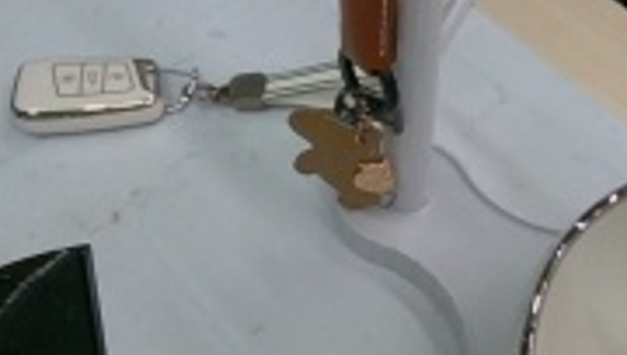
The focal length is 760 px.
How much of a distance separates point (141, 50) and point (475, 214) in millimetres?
193

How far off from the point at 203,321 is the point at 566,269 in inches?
5.93

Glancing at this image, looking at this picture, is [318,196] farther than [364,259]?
Yes

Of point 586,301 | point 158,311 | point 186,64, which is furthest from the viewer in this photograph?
point 186,64

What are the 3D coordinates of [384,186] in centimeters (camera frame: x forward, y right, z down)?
(29.3, 2.8, 0.4)

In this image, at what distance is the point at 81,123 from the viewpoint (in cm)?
36.0

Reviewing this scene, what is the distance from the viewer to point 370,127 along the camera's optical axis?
0.27m

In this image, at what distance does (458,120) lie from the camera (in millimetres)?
357

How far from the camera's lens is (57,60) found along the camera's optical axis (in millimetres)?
376

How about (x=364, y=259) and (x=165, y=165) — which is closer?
(x=364, y=259)

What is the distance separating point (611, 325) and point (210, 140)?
199 mm

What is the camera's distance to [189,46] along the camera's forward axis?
396mm

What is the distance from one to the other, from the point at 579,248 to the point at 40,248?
0.22 metres

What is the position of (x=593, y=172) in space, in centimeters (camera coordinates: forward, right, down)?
(33.3, 12.7, -0.3)

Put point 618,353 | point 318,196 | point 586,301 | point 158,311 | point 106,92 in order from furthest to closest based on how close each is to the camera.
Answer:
point 106,92 → point 318,196 → point 158,311 → point 618,353 → point 586,301

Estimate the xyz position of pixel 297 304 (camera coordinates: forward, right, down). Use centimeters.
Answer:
(30.4, -0.6, 5.1)

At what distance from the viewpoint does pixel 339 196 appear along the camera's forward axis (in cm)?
31.4

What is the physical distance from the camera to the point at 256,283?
311 millimetres

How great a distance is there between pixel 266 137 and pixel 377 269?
0.09 metres

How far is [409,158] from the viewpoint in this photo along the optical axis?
285 mm

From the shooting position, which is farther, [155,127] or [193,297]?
[155,127]

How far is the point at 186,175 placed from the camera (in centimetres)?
34.8

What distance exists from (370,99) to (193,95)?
142 mm
